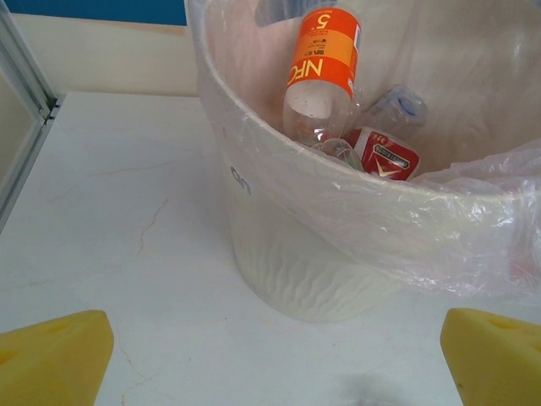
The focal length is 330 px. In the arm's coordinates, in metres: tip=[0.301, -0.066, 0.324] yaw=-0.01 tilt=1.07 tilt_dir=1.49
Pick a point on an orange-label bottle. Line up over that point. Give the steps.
Orange-label bottle: at (330, 34)
Where the gripper would land: below the image
Gap right in the image ≈ 0.053 m
Gap up in the image ≈ 0.253 m
Image right, in the arm's axes = (cos(yaw), sin(yaw)) = (cos(-0.01), sin(-0.01)) = (1.000, -0.010)
Image up, in the arm's axes = (-sin(yaw), cos(yaw)) = (0.010, 1.000)
Move = gap right × image right + gap up × image up = 0.053 × (1.000, -0.010) + 0.253 × (0.010, 1.000) = (0.056, 0.252) m
Goal = tip + move = (0.301, -0.066) + (0.056, 0.252) = (0.357, 0.186) m
Distance to move = √(0.056² + 0.252²) = 0.258 m
Lined up to begin with (within 0.02 m)? 0.258 ≥ 0.02, so no
